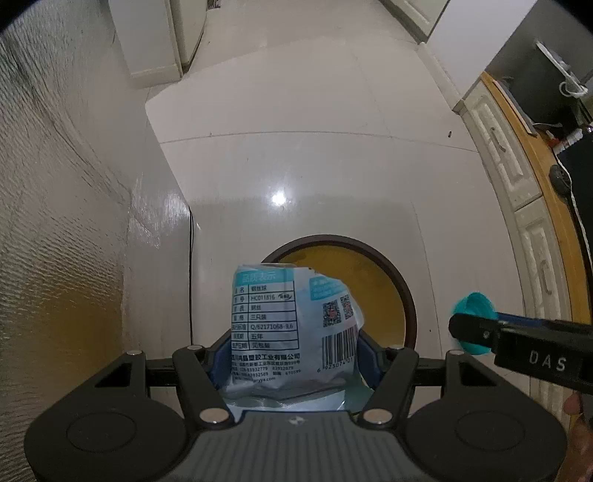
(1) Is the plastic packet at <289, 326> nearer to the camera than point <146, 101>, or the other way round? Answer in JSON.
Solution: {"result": "plastic packet at <289, 326>"}
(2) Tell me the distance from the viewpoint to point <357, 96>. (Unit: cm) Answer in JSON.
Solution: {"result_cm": 79.6}
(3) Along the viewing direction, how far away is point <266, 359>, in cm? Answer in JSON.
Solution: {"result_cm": 11.2}
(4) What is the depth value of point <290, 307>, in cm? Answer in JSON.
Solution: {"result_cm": 11.5}
